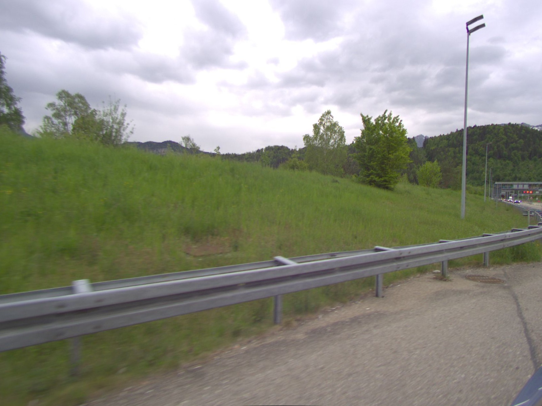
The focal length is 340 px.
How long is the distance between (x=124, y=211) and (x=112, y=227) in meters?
0.87

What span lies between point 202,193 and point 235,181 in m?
3.63

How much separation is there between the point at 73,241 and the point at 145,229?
5.12 feet

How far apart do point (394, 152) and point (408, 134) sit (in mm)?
1612

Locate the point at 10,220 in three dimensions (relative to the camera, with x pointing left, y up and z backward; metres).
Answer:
(4.18, -0.27, -5.57)

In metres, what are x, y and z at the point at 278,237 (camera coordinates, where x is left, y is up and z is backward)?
(-0.17, -0.70, -7.11)

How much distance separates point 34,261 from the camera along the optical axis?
4.75 metres

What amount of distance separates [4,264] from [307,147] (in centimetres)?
3388

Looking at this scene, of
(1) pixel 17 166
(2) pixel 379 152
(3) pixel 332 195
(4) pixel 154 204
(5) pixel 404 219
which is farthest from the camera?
(2) pixel 379 152

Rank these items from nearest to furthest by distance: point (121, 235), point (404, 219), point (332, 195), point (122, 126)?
point (121, 235) < point (404, 219) < point (332, 195) < point (122, 126)

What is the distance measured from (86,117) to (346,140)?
2766cm

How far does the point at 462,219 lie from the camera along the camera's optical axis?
54.5ft

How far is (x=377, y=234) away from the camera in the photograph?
9423mm

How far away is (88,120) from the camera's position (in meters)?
20.3

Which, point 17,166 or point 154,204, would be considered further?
point 17,166

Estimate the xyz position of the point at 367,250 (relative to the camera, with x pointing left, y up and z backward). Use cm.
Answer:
(-239, -113, -824)

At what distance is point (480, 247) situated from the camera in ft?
20.4

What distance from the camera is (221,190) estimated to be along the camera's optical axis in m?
9.69

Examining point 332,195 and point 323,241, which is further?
point 332,195

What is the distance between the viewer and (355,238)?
888 cm

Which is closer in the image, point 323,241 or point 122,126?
point 323,241

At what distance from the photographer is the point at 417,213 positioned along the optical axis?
48.9ft

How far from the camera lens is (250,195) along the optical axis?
34.6 ft
